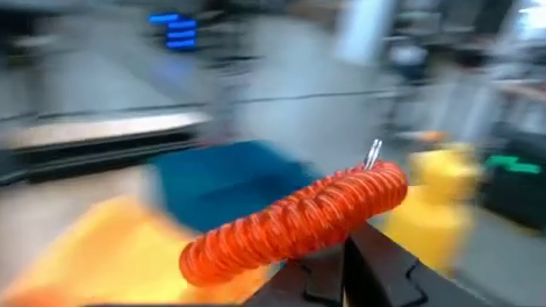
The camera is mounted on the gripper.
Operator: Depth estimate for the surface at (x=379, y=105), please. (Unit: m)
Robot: Around 4.44 metres.
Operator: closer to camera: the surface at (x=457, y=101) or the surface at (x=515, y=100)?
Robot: The surface at (x=515, y=100).
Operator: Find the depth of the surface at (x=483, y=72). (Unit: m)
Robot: Around 3.04 metres.
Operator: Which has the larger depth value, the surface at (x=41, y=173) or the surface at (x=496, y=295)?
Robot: The surface at (x=496, y=295).
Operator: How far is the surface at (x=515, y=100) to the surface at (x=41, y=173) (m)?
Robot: Around 3.18 metres.
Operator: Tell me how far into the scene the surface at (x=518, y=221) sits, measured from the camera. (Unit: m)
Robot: Around 2.49 metres.
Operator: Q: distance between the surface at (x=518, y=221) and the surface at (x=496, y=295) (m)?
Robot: Around 0.97 metres.
